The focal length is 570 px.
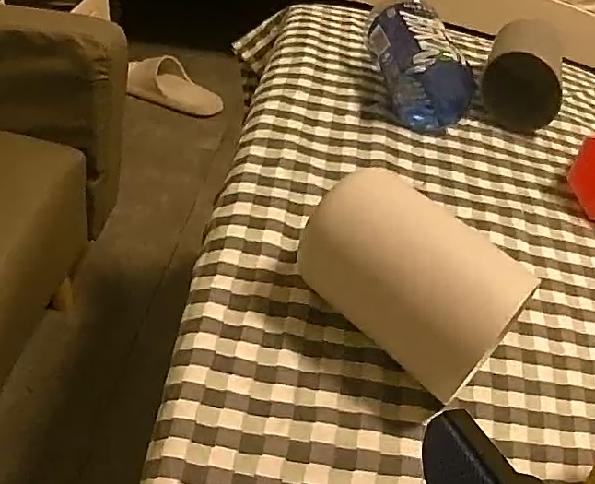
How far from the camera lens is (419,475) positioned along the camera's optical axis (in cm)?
23.2

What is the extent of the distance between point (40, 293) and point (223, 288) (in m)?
0.461

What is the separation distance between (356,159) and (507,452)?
0.215 m

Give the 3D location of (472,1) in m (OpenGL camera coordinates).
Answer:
(0.436, 0.560, -1.218)

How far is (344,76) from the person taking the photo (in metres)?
0.456

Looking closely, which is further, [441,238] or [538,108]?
[538,108]

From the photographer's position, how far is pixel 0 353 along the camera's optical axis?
557 millimetres

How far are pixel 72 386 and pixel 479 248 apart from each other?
2.291ft

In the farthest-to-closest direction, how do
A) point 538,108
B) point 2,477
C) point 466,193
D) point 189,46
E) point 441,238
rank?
point 189,46 → point 2,477 → point 538,108 → point 466,193 → point 441,238

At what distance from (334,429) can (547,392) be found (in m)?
0.124

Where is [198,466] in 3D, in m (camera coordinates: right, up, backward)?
(-0.039, -0.093, -0.220)

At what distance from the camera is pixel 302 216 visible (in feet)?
1.100

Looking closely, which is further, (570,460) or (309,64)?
(309,64)

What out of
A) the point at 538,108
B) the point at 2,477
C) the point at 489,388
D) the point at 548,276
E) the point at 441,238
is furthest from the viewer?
the point at 2,477

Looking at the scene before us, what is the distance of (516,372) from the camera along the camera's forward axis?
28.3 cm

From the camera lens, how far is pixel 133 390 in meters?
0.786

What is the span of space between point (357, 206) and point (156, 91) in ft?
3.711

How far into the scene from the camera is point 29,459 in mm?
674

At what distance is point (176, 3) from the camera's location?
5.130 ft

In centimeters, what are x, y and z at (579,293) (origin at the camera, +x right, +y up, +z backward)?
(18.3, -3.1, -33.2)

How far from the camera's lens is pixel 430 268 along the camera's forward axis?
0.236 m

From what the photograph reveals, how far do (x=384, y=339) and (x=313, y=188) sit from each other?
0.132m

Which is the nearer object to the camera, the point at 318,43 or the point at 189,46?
the point at 318,43
